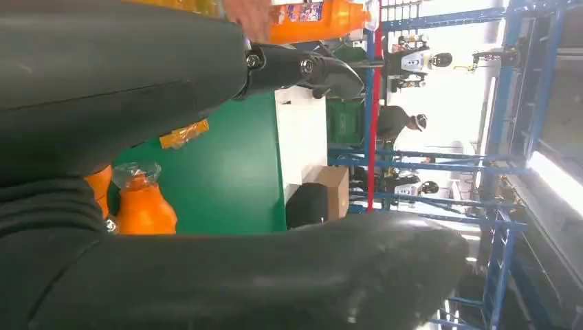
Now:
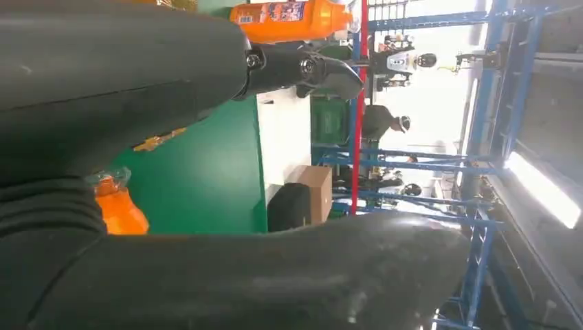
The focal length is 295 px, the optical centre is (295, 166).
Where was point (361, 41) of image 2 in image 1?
[376, 42]
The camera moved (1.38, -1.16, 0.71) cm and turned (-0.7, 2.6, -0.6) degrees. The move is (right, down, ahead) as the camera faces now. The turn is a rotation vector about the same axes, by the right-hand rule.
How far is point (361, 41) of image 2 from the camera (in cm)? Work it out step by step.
Same point in image 1: (376, 42)
Lens distortion: small
Corrected for the turn = (376, 42) rotated by (0.7, -2.6, 0.6) degrees = (363, 40)
Parallax in x = 363 - 361 = 2 px, too small to triangulate
Depth by eye ~ 212.9 cm
